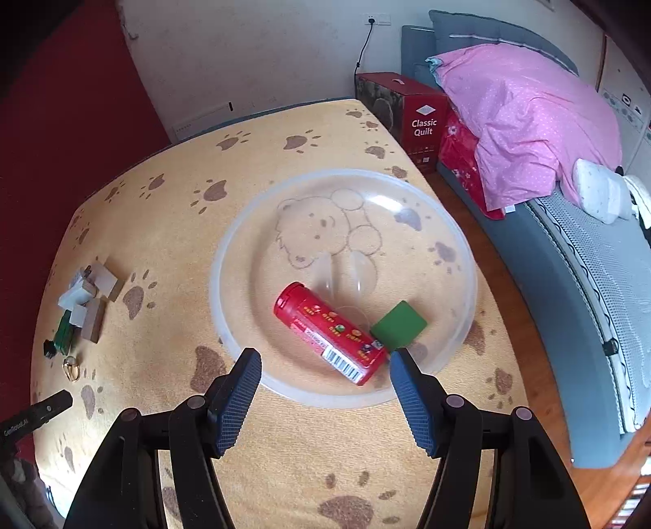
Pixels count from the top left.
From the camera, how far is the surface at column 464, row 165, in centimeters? Depth: 100.3 centimeters.
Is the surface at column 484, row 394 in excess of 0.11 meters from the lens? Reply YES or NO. YES
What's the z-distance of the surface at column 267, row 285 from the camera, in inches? It's 9.1 inches away.
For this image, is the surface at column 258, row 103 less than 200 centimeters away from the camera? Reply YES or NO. YES
